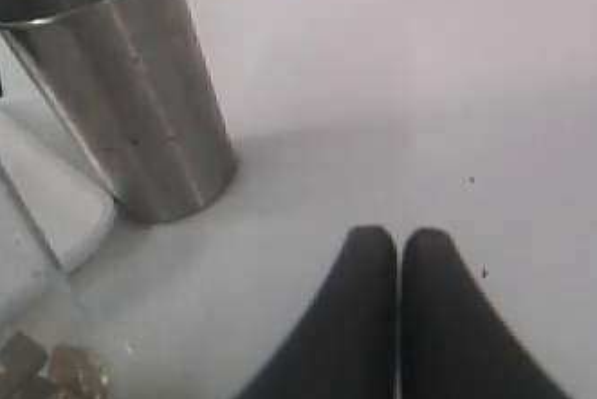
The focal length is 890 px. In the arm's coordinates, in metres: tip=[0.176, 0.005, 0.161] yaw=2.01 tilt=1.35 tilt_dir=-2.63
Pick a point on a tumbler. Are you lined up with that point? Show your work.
Tumbler: pixel (119, 73)
Where the gripper would land if lowered straight down: below the image
Error right in the image ≈ -0.149 m
Error up in the image ≈ 0.256 m
Image right, in the arm's axes = (cos(yaw), sin(yaw)) = (cos(2.01), sin(2.01)) = (-0.425, 0.905)
Image up, in the arm's axes = (-sin(yaw), cos(yaw)) = (-0.905, -0.425)
Move = error right × image right + error up × image up = -0.149 × (-0.425, 0.905) + 0.256 × (-0.905, -0.425) = (-0.168, -0.244) m
Goal = tip + move = (0.176, 0.005) + (-0.168, -0.244) = (0.008, -0.239) m
Length of the move = √((-0.168)² + (-0.244)²) = 0.296 m
Lined up (within 0.02 m)? 0.296 ≥ 0.02, so no
